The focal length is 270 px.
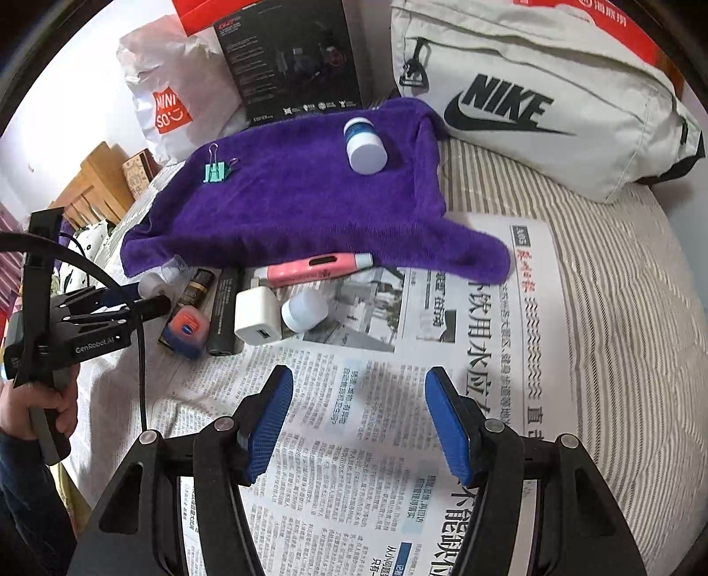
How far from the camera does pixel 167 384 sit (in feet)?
0.55

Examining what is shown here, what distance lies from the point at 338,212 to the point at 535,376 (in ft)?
0.64

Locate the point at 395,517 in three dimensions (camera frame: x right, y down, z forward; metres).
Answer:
(0.019, 0.114, 0.110)

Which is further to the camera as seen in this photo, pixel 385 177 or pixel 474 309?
pixel 385 177

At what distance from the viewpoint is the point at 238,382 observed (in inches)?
6.47

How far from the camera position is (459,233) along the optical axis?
152mm

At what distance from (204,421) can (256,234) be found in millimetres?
137

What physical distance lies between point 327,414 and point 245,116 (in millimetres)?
508

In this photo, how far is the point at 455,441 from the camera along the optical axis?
0.07m

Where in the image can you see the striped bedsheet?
(620,310)

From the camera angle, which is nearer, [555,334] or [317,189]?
[555,334]

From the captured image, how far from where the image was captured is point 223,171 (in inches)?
11.43

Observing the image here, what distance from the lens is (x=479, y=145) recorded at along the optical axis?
0.25m

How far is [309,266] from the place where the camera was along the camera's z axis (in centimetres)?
18.7

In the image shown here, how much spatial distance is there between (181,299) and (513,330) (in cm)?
25.6

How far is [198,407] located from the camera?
15.5 cm

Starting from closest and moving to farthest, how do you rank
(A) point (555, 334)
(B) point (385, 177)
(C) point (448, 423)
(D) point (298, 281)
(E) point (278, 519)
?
(C) point (448, 423) → (E) point (278, 519) → (A) point (555, 334) → (D) point (298, 281) → (B) point (385, 177)

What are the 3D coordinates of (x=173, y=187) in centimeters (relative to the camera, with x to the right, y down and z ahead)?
(-25.3, -15.5, 28.1)
